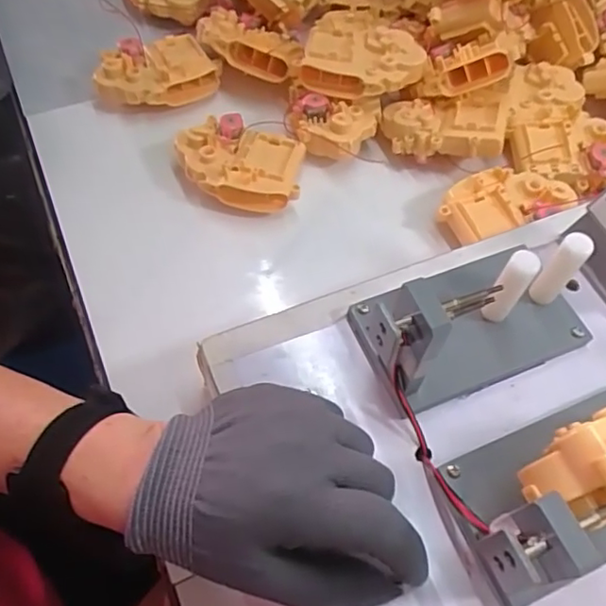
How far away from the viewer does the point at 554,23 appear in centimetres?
48.7

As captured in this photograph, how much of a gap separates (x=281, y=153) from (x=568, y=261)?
0.764 ft

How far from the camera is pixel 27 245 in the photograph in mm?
659

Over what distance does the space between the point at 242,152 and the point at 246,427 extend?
0.799 feet

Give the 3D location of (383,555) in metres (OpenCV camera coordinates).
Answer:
(0.033, 0.103, 0.237)

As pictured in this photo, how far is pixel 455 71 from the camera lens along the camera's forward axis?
0.454m

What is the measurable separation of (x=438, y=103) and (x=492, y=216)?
110 mm

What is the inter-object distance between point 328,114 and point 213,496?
0.316 m

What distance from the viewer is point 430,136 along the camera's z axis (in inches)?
17.61

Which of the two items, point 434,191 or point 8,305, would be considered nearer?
point 434,191

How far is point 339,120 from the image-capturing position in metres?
0.448

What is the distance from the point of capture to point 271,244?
44.8 cm

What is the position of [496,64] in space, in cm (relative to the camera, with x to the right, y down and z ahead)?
(14.7, -18.1, 44.3)

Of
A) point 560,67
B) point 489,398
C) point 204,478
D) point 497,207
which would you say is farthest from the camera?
point 560,67

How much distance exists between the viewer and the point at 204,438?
26.6 centimetres

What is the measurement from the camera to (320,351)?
321 mm

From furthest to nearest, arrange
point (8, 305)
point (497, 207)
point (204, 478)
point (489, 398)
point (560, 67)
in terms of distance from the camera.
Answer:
point (8, 305), point (560, 67), point (497, 207), point (489, 398), point (204, 478)

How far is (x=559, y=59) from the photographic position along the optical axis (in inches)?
19.39

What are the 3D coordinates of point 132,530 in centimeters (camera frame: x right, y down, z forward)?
(-7.4, 9.9, 25.2)

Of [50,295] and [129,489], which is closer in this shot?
[129,489]

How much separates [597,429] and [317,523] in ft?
0.381

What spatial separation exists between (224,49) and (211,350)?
11.28 inches

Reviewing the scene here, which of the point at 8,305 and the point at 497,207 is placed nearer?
the point at 497,207
